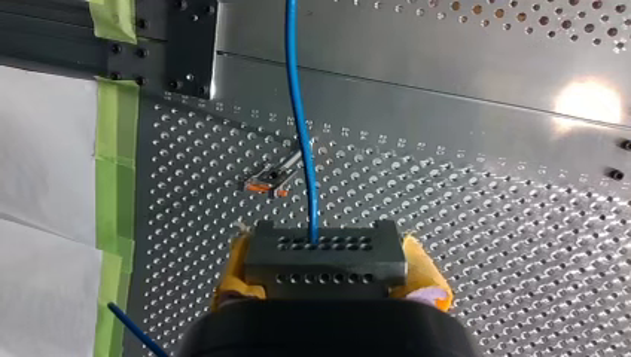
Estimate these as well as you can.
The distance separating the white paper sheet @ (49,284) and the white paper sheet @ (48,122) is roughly 226mm.
